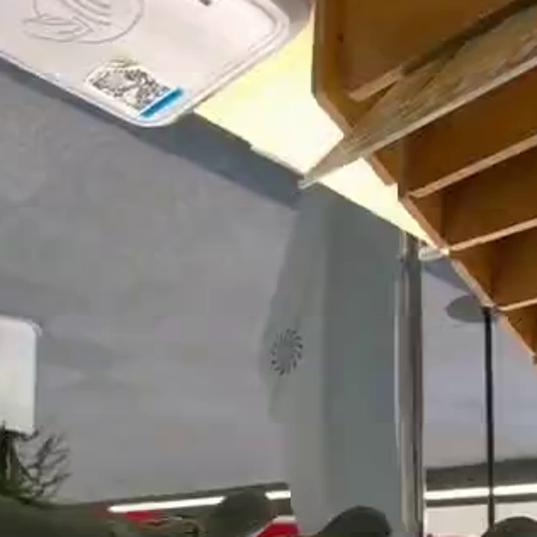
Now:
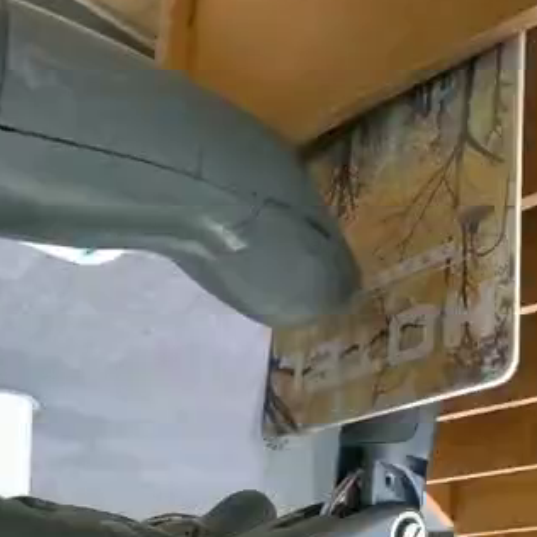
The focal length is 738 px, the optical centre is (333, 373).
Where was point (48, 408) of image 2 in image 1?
[53, 337]
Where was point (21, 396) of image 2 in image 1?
[26, 324]
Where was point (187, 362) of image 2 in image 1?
[194, 291]
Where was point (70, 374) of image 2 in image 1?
[76, 301]
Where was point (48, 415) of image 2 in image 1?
[53, 344]
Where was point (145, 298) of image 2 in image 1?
[153, 224]
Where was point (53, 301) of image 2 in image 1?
[60, 225]
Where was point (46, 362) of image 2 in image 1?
[53, 289]
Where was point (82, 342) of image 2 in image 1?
[89, 268]
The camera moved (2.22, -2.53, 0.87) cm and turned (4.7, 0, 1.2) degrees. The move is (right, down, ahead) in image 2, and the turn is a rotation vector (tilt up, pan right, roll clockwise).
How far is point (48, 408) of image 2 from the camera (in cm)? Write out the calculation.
Match in image 1: (53, 337)
Lens distortion: small
Without the rotation = (53, 337) rotated by (-4.7, 0, -1.2) degrees = (53, 403)
Shift in x = 53 - 48 = 5 px, too small to triangulate
Depth by eye ≈ 305.8 cm
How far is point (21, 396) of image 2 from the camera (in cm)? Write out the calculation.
Match in image 1: (26, 324)
Lens distortion: small
Without the rotation = (26, 324) rotated by (-4.7, 0, -1.2) degrees = (26, 391)
Shift in x = 26 - 21 = 5 px, too small to triangulate
Depth by eye ≈ 290.1 cm
